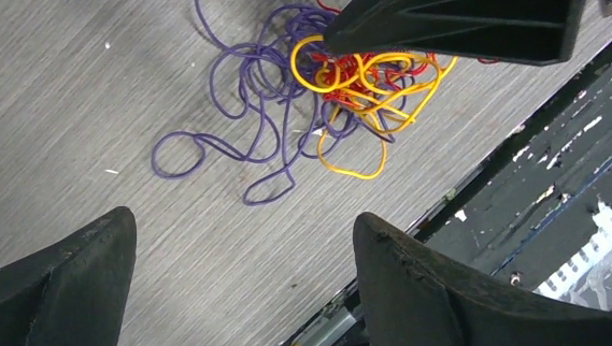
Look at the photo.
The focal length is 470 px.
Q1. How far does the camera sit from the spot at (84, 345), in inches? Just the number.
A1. 3.9

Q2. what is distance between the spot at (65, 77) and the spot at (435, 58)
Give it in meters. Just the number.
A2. 0.213

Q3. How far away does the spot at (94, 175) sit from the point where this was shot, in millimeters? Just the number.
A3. 250

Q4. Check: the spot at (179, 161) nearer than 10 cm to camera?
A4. nope

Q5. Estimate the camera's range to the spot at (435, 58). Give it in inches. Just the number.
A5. 11.4

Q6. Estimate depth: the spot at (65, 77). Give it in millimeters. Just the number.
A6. 230

